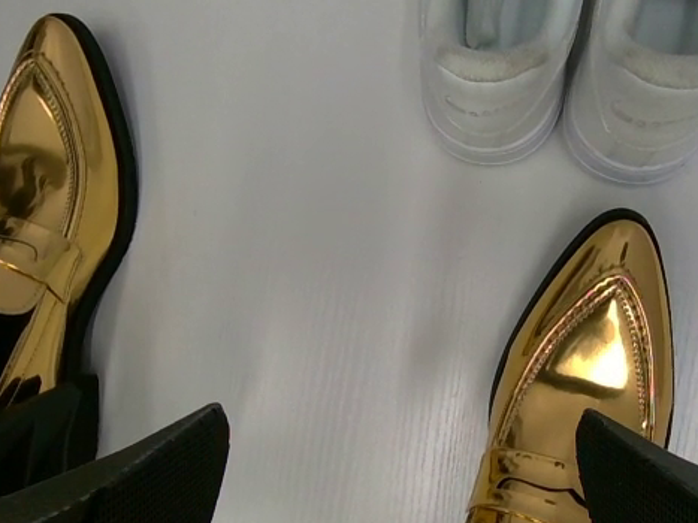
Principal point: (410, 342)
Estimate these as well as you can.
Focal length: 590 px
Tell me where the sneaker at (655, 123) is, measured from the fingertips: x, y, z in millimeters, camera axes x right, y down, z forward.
(99, -104, 79)
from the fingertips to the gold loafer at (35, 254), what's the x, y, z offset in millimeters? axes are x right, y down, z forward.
(-207, -67, 175)
